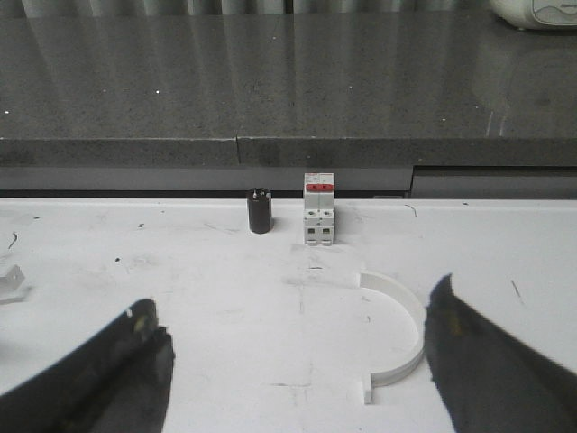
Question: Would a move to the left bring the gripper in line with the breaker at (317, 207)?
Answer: no

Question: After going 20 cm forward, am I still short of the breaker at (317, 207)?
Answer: yes

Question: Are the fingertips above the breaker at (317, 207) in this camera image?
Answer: no

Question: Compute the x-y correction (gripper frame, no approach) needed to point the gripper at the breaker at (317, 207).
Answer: 3.1 cm to the right, then 11.2 cm down

